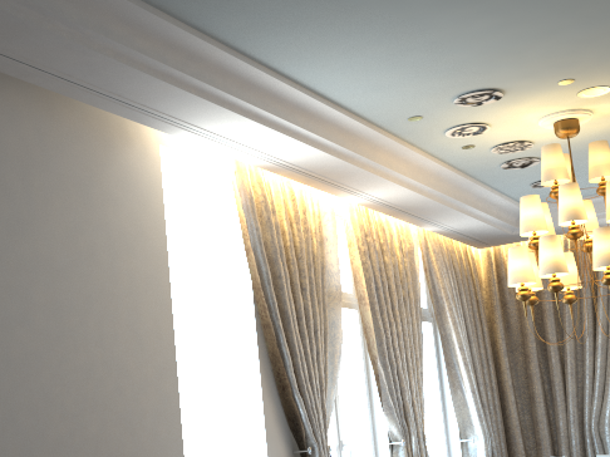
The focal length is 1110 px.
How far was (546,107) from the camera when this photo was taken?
33.8 feet

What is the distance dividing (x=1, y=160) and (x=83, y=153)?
0.94m

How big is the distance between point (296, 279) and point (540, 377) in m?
5.87

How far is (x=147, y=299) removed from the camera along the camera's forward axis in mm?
8699

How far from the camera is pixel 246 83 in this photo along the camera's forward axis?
8566 millimetres

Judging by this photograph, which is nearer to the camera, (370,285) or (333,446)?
(333,446)

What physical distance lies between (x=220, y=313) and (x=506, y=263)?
672cm

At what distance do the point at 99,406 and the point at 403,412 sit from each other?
5.35 meters

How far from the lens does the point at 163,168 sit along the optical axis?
32.9 ft

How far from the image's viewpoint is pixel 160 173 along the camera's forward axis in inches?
362

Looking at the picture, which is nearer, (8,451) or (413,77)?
(8,451)

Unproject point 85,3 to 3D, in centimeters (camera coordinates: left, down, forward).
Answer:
(134, -137, 682)

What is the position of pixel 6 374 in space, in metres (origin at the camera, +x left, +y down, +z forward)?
(1.94, 0.95, 7.09)

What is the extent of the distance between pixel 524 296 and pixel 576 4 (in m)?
3.20

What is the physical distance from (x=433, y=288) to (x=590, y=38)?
6.22 meters

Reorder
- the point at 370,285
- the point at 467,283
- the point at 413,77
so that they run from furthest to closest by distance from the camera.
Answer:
1. the point at 467,283
2. the point at 370,285
3. the point at 413,77

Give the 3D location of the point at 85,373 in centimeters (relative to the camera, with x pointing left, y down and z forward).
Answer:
(156, 103, 783)

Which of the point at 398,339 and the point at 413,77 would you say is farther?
the point at 398,339

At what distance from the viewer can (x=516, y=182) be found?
13.2 metres

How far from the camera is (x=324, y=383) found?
35.4ft

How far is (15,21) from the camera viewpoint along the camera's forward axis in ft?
21.4

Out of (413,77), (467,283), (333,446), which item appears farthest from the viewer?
(467,283)

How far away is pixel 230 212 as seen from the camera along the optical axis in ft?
34.4
